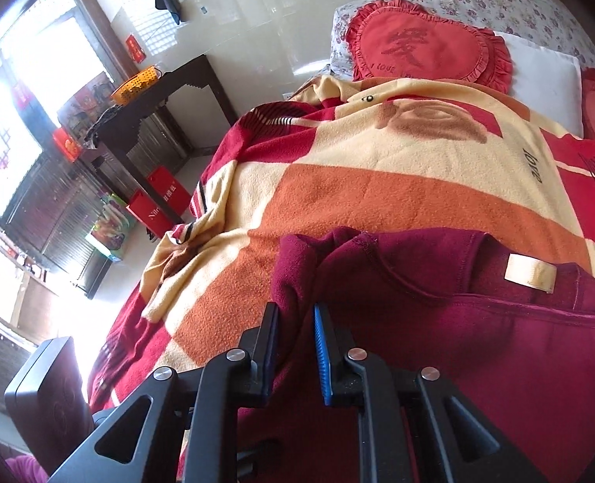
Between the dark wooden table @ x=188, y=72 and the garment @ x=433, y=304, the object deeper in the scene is the dark wooden table.
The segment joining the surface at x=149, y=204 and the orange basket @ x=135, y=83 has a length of 73.0 cm.
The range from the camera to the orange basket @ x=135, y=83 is 88.0 cm.
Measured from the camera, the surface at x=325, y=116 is 31.0 cm away.
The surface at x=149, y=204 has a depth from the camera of 118.2 cm.
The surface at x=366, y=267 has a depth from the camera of 13.2 cm.
